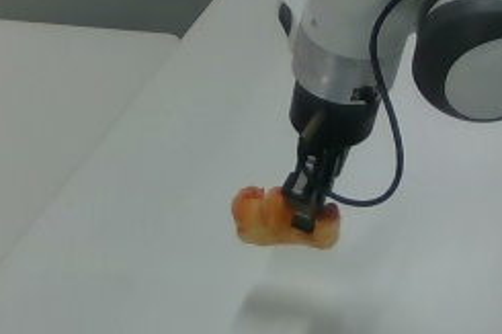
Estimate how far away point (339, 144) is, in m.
1.06
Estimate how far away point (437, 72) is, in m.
0.90
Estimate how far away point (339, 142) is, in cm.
106.2
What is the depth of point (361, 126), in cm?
105.5
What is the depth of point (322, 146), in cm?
106.8
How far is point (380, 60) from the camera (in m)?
0.99
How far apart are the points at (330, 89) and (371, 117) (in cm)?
6.5
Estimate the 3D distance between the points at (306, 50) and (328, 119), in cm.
6.7
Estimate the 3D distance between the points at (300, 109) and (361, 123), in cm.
5.3
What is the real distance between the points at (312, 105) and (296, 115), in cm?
2.7
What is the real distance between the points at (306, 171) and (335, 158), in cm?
3.1
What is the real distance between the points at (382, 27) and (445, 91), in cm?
9.8
